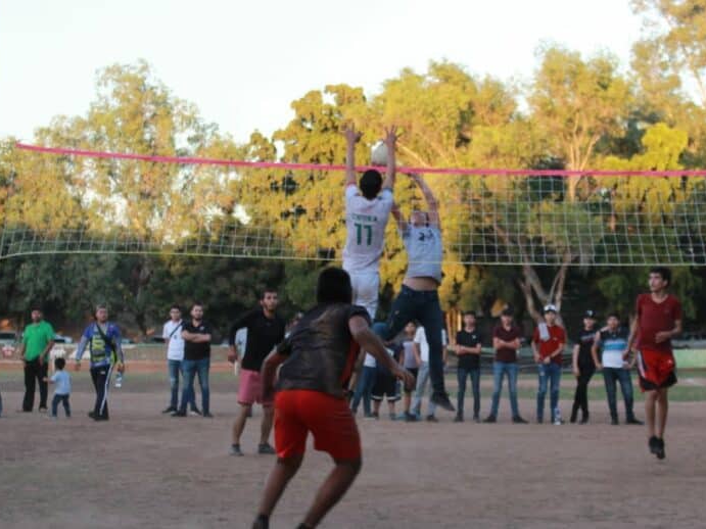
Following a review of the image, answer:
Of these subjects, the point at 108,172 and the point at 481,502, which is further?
the point at 108,172

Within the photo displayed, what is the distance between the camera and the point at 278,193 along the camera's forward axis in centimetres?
3639

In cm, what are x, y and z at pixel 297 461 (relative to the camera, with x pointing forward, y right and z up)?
(822, -33, -119)

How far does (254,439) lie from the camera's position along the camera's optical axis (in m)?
17.1

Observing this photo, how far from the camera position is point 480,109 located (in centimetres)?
5645

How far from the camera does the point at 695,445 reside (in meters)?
16.0

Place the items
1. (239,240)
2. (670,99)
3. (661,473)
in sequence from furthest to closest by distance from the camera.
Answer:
(670,99)
(239,240)
(661,473)

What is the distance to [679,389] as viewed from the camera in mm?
34615

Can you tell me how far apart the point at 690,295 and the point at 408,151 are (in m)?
14.3

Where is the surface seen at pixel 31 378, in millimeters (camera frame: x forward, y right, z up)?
(24100, -5640, -2000)

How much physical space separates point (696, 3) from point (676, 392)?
42.4m

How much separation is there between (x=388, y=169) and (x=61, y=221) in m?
28.6

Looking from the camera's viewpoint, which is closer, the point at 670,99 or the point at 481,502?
the point at 481,502

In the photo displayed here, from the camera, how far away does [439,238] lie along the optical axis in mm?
11913

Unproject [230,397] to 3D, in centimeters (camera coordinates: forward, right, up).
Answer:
(3056, -275, -299)

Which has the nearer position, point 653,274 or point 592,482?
point 592,482

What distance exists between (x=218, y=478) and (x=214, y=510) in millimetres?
2228

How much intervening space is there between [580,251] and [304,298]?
18442 millimetres

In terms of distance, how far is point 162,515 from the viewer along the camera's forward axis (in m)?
9.85

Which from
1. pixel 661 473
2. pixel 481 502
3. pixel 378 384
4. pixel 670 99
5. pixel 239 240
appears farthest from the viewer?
pixel 670 99

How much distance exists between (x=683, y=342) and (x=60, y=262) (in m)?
32.2

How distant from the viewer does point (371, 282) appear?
1141 centimetres

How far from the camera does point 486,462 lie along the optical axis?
13.9 meters
